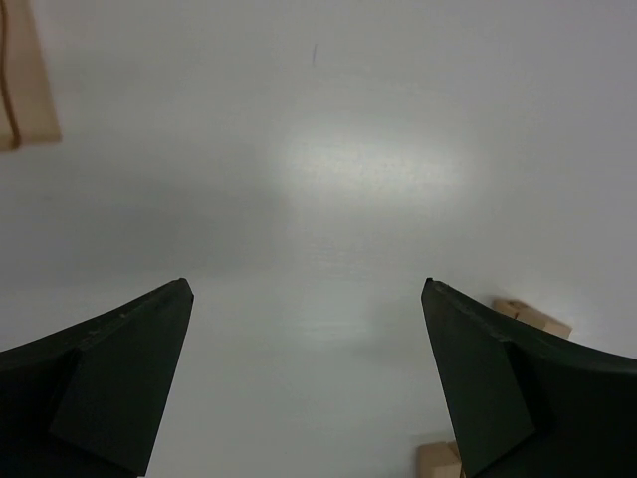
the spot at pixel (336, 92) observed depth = 30.0cm.
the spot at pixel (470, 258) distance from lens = 35.7cm.
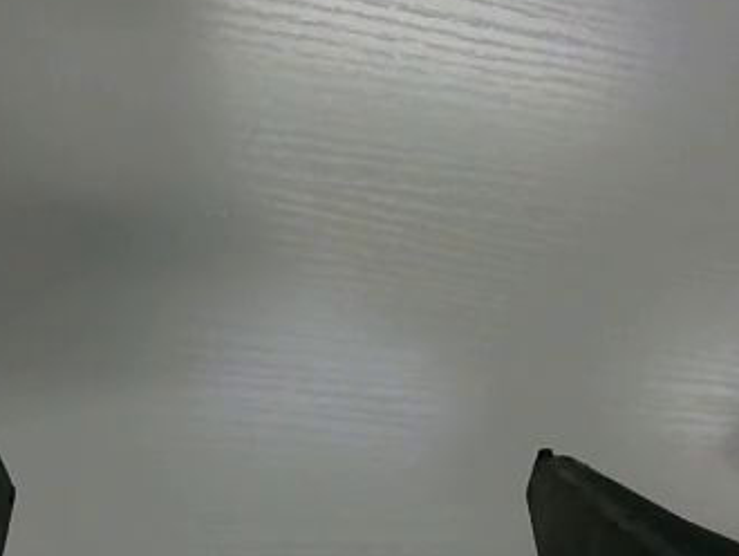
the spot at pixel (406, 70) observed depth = 21.6cm.
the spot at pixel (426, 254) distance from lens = 23.7cm.
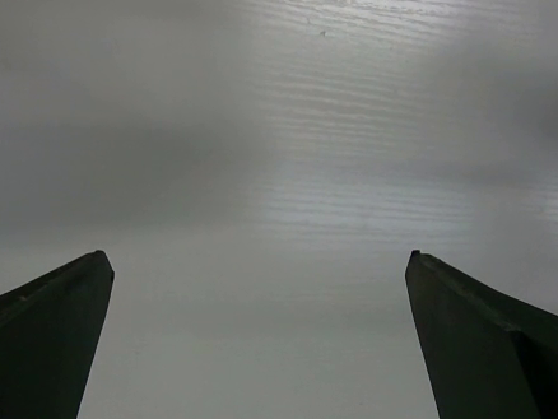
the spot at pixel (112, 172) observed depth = 22.2cm.
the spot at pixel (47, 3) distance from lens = 18.7cm.
